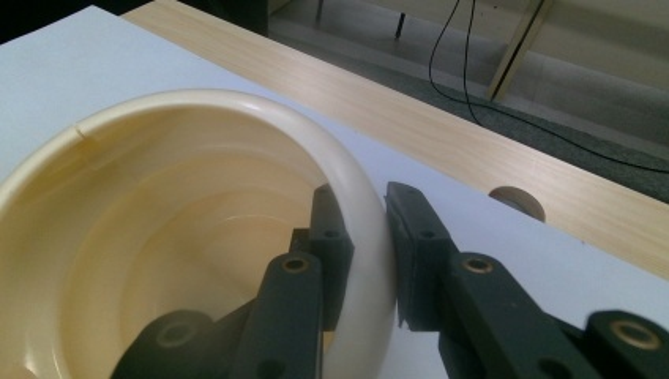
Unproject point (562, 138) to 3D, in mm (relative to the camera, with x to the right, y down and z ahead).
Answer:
(887, -197, 1322)

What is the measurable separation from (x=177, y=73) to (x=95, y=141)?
25.6 cm

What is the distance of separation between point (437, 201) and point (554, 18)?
119.3cm

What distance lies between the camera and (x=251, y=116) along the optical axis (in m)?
0.126

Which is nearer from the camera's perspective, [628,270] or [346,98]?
[628,270]

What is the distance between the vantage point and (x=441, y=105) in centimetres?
137.5

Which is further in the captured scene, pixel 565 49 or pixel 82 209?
pixel 565 49

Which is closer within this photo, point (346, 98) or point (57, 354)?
point (57, 354)

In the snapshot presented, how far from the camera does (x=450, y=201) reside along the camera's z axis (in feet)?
0.894

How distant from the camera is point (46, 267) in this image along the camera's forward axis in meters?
0.129

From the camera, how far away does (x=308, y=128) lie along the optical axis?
11.5cm

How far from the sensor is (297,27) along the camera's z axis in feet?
5.508

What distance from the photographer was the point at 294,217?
0.575ft

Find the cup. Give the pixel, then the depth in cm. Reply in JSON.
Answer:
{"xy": [182, 237], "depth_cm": 17.1}

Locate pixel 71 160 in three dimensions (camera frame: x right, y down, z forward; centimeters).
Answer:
(-10.0, -1.1, 13.0)

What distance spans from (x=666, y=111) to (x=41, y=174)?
76.94 inches

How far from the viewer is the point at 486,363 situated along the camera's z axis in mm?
52

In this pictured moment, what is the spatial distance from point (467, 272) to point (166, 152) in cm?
13.9
